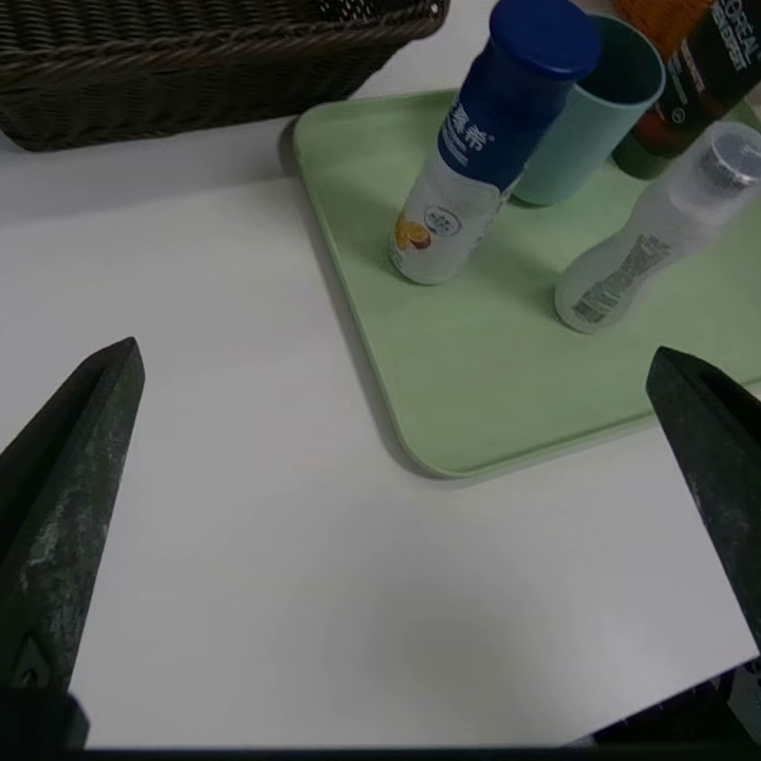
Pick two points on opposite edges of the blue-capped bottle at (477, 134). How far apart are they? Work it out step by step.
Physical size ~ 4.7 cm
Opposite edges: (443, 119), (532, 160)
Size in pixels = sqrt((532 - 443)**2 + (160 - 119)**2) = 98 px
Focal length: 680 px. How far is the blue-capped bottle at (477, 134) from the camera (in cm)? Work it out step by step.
Depth = focal length * physical size / size in pixels = 680 * 4.7 / 98 = 32.6 cm
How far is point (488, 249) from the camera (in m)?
0.45
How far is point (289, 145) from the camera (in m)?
0.46
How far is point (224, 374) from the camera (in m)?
0.39
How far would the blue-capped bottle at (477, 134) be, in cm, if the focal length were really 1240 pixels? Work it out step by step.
Depth = focal length * physical size / size in pixels = 1240 * 4.7 / 98 = 59.5 cm
